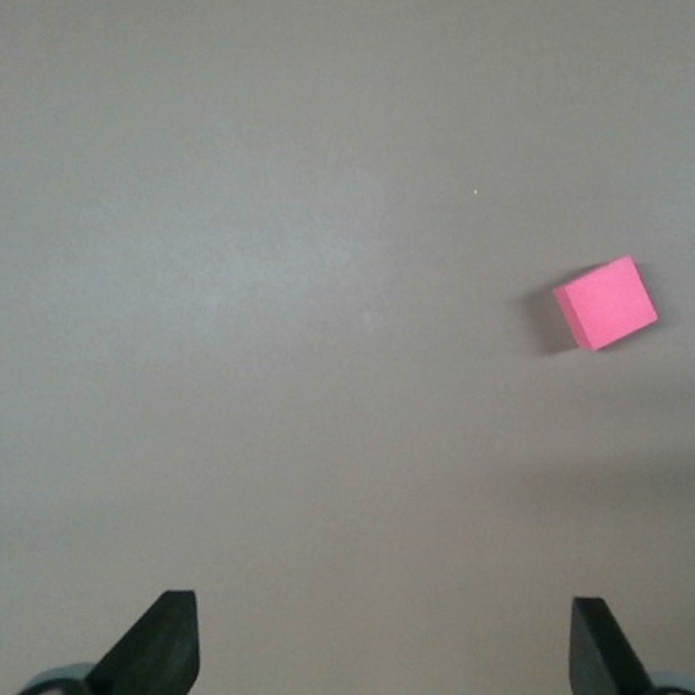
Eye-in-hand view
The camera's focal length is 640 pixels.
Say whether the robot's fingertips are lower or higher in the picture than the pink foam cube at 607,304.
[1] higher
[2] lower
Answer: [2]
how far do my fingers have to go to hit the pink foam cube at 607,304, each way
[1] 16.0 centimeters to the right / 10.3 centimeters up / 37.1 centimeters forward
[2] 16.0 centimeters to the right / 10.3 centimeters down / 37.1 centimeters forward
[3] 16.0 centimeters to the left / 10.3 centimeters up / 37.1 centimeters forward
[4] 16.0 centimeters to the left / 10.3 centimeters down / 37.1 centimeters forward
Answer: [1]
